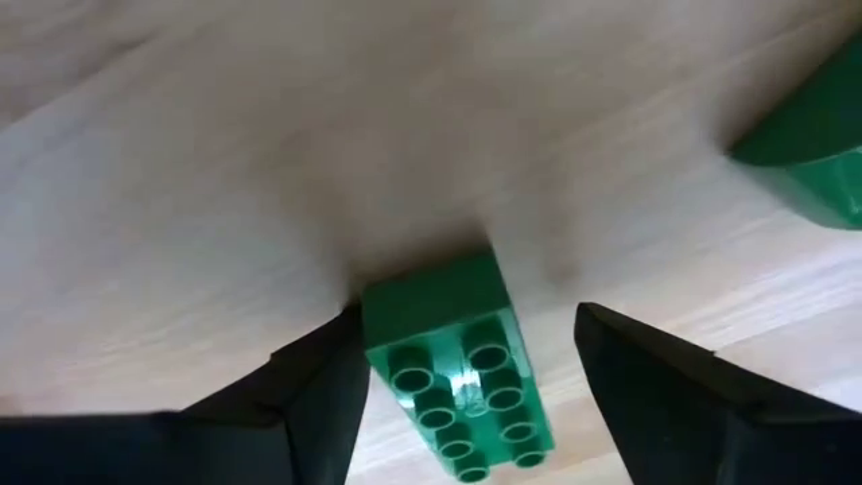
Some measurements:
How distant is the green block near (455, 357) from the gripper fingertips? Looks like 1.9 centimeters.
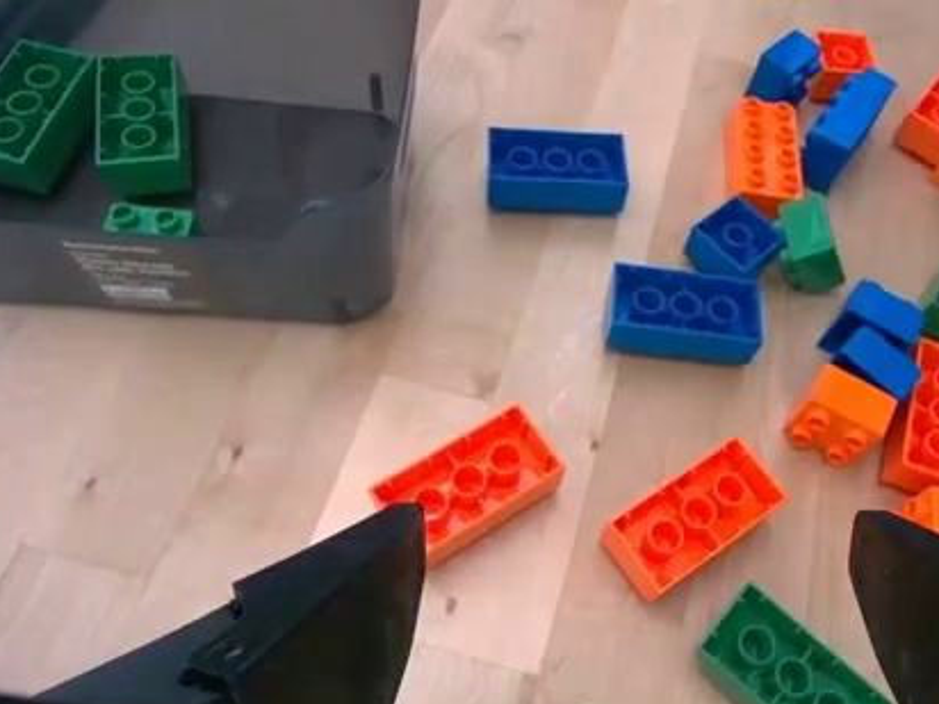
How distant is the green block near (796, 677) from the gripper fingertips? Looks like 18.1 centimeters.
